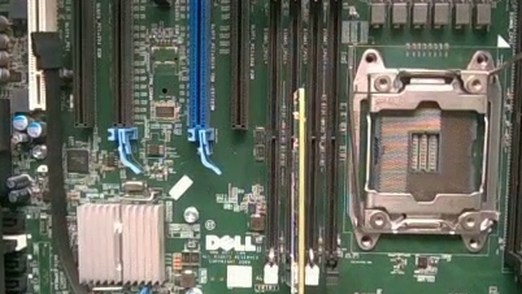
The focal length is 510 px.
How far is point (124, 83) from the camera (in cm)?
26.4
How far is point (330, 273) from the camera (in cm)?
25.7
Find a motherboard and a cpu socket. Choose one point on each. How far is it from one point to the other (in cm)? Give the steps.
Motherboard: pixel (208, 169), depth ≈ 27.2 cm
Cpu socket: pixel (423, 124), depth ≈ 26.1 cm
Offset across the image ≈ 11.3 cm
Depth offset = 27.2 - 26.1 = 1.1 cm
Distance = √(offset across the image² + depth offset²) = √(11.3² + 1.1²) = 11.4 cm
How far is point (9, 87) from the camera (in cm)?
27.3
